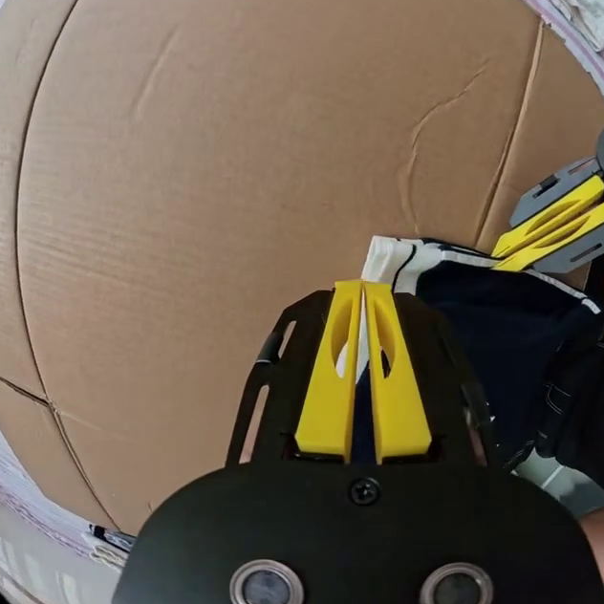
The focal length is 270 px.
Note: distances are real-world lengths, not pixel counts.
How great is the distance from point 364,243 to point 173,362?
22.2 cm

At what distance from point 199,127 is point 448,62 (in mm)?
221

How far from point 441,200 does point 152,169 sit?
249 mm

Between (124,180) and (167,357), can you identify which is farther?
(167,357)

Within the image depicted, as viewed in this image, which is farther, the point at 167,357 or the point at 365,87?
the point at 167,357

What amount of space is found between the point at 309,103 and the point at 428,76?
10.8 cm

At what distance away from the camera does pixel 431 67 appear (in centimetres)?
15.6

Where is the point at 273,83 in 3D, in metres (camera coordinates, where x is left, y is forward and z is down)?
(0.030, 0.167, -0.166)

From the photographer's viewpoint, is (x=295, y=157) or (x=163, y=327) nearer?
(x=295, y=157)

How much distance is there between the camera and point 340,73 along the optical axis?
0.534ft

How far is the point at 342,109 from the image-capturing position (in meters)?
0.18

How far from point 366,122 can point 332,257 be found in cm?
11.6

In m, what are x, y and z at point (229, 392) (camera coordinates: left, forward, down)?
(0.079, 0.279, 0.096)

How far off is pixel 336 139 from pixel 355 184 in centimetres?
4.0

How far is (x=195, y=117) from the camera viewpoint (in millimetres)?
175

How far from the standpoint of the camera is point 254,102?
0.566 feet

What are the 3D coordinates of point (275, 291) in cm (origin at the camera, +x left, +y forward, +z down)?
(2.3, 23.5, -0.9)

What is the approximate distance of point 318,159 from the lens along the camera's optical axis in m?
0.19

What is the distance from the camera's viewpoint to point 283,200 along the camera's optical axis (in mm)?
205

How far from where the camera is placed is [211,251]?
0.22 metres

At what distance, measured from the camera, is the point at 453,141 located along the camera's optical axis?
7.22 inches
